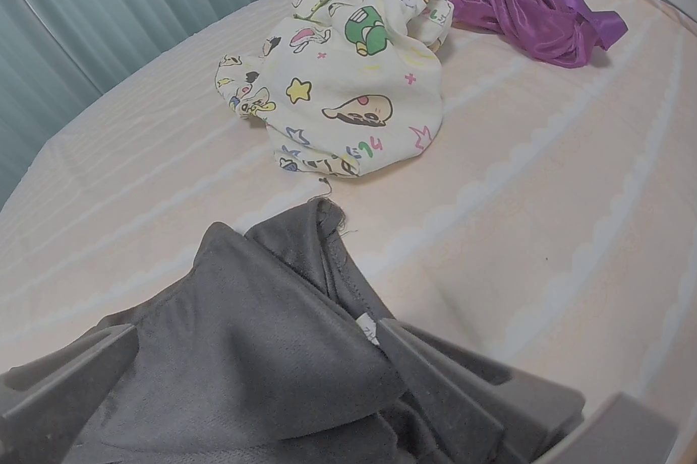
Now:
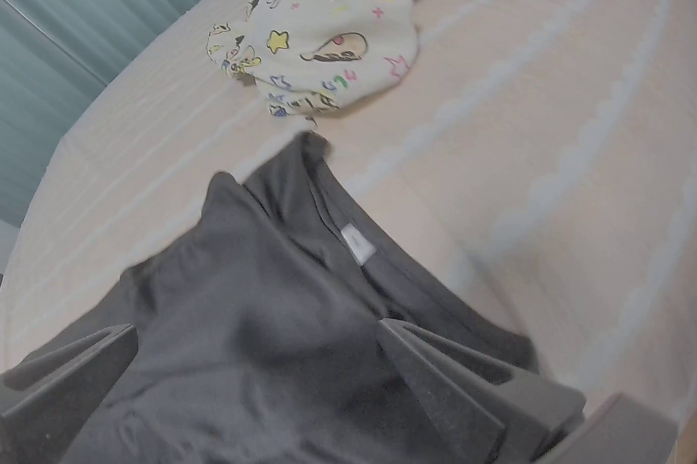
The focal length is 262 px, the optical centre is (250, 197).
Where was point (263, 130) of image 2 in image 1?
[269, 183]
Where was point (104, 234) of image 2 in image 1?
[80, 262]
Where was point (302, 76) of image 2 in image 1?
[323, 134]
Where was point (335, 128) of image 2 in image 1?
[350, 196]
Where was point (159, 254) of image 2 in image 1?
[142, 306]
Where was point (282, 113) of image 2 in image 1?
[293, 168]
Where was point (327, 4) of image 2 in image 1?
[356, 60]
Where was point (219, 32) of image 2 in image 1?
[230, 65]
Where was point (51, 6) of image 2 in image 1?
[60, 4]
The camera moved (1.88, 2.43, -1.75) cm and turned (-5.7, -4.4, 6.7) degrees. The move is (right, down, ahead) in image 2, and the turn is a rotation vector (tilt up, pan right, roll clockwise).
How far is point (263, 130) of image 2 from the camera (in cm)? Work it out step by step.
In image 1: (269, 183)
Lens distortion: small
Corrected for the turn = (269, 183) rotated by (5.7, 4.4, -6.7) degrees = (286, 153)
Shift in x = 286 - 263 = 23 px
Pixels from centre = 286 - 250 = 36 px
Depth = (focal length · move right - pixels from centre · move ahead) / shift = (262 · 1.88 - 36 · (-1.75)) / 23 = (492.56 - (-63)) / 23 = 555.56 / 23 = 24.2 cm
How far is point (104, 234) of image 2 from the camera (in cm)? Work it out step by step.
In image 1: (80, 262)
Lens distortion: too large to triangulate
Depth ≈ 32.3 cm
